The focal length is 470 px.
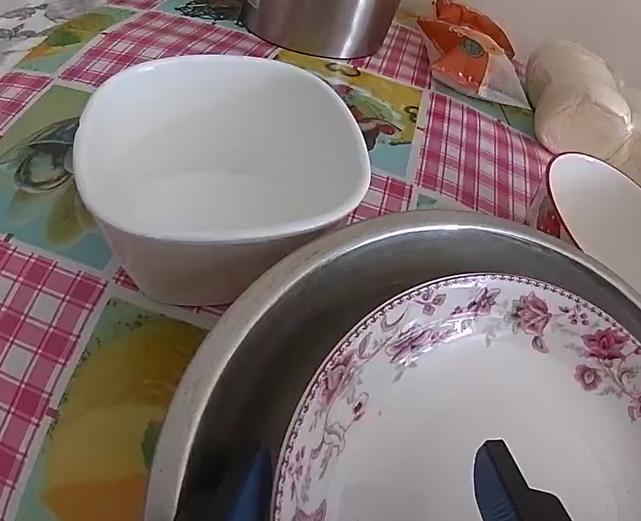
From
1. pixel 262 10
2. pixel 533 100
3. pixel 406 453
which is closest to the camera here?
pixel 406 453

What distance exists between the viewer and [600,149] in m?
0.328

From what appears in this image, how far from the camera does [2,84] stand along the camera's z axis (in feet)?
0.823

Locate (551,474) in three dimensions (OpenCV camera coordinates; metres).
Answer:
(0.086, 0.079, 0.148)

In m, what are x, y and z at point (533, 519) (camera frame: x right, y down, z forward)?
(0.040, 0.049, 0.073)

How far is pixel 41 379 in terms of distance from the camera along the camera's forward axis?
0.510 feet

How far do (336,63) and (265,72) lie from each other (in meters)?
0.162

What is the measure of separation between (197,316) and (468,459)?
119mm

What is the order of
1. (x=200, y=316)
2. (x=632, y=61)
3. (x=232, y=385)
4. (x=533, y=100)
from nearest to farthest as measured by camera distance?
(x=232, y=385) < (x=200, y=316) < (x=533, y=100) < (x=632, y=61)

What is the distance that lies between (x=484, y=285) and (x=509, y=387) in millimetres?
41

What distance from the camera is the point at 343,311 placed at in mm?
138

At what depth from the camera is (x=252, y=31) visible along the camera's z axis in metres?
0.348

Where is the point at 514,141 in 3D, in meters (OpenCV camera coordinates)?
(0.146, -0.096, 0.335)

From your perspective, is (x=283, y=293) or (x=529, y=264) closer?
(x=283, y=293)

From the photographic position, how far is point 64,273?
7.27 inches

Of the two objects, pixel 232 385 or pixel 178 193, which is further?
pixel 178 193

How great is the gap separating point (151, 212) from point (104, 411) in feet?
0.316

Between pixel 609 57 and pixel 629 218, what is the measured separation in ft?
1.108

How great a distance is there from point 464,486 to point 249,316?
0.091m

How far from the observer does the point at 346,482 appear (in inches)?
4.97

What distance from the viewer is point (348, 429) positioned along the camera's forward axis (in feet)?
0.434

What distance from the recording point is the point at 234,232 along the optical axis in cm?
14.0
